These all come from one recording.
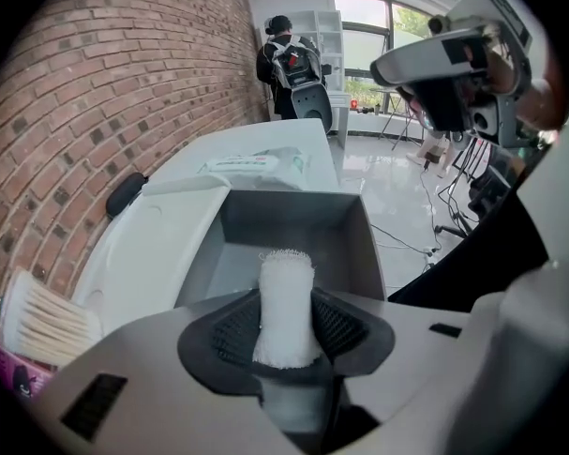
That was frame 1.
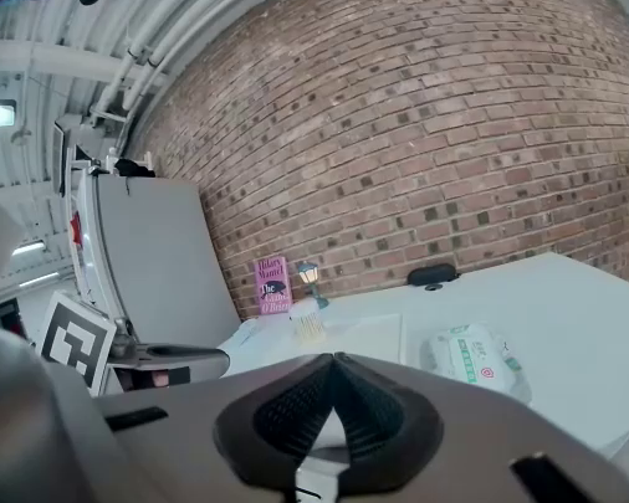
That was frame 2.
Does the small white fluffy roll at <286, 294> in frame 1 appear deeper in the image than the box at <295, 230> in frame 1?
No

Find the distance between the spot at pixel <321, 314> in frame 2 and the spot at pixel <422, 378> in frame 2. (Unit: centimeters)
59.9

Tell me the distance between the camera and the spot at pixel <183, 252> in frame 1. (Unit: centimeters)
7.9

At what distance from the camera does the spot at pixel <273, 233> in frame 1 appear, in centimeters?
15.4

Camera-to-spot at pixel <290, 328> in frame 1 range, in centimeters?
9.7

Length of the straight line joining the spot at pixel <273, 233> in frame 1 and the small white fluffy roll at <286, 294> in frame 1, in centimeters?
6.9

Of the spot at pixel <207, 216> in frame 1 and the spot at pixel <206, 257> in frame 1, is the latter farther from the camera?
Yes

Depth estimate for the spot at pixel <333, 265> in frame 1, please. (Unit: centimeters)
13.2

